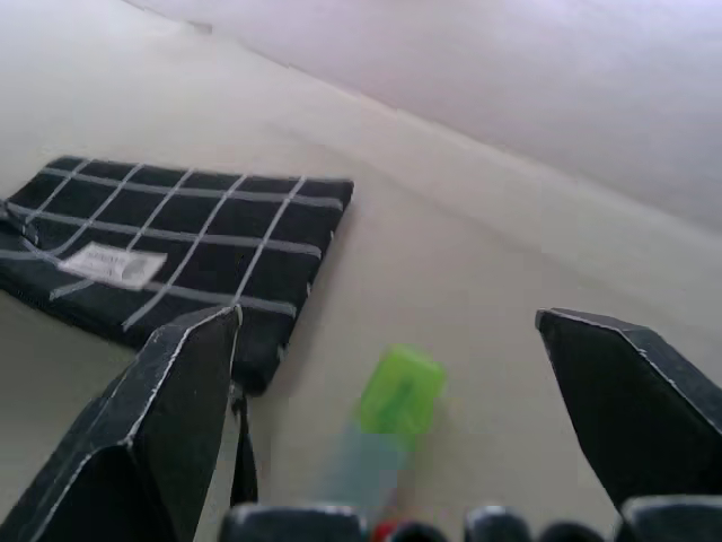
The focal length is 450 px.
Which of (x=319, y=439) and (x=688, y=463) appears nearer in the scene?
(x=688, y=463)

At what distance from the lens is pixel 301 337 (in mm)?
190

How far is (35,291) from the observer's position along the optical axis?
0.724 feet

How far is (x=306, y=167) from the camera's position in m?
0.248

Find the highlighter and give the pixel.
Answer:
[389, 412]

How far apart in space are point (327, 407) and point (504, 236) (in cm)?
11.0

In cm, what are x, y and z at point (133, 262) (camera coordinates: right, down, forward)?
(-11.2, -0.4, 22.4)

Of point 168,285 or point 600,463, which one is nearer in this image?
point 600,463

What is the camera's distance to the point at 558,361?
0.094 metres

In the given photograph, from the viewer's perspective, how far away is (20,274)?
0.747ft

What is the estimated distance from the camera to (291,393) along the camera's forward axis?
6.92 inches

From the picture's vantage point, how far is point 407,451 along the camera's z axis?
15.4cm

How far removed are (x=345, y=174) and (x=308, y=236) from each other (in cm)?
4.6

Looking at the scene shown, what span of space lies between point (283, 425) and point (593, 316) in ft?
0.392

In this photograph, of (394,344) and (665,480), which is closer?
(665,480)

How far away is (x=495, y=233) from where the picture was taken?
207 mm

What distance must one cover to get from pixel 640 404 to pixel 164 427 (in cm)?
7.2

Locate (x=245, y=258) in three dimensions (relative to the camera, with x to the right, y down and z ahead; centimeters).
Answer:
(-5.3, -0.6, 21.4)
